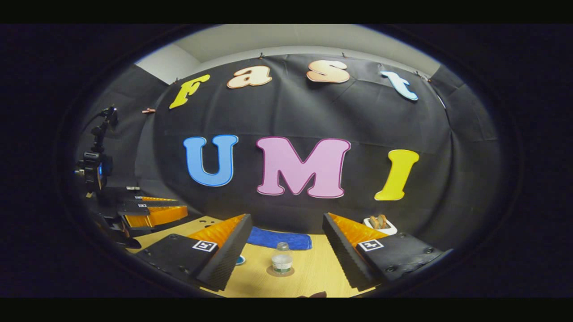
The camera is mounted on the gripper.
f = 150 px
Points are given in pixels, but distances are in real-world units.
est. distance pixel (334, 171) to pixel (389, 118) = 43.9 cm
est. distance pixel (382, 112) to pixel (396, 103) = 15.6 cm
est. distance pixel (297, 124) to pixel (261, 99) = 23.6 cm
